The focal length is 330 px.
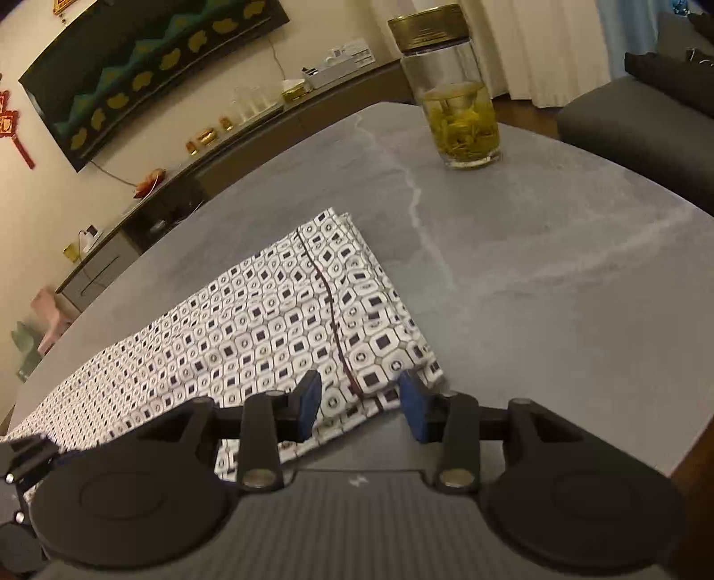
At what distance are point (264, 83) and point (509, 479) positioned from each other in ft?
6.662

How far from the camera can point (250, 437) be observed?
7.0 cm

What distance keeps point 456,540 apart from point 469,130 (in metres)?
0.285

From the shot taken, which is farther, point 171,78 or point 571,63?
point 171,78

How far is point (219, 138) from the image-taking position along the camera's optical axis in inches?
60.37

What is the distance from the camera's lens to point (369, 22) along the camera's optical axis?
4.802 ft

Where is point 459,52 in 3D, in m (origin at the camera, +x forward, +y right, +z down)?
(0.191, 0.077, -0.187)

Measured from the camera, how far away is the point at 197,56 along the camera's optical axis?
1.255 metres

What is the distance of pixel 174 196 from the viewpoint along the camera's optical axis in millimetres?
1638

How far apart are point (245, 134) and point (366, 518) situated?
1.714 m

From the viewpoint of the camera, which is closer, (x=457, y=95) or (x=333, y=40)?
(x=457, y=95)

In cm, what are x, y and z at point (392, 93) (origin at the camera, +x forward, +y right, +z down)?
(146.2, 18.4, -106.1)

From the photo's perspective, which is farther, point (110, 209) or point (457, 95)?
point (110, 209)

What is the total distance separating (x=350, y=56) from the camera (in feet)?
4.914

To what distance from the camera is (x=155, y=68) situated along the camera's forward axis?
3.924ft

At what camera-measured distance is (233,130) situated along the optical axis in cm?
150.4

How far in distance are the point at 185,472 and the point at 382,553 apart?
41 mm
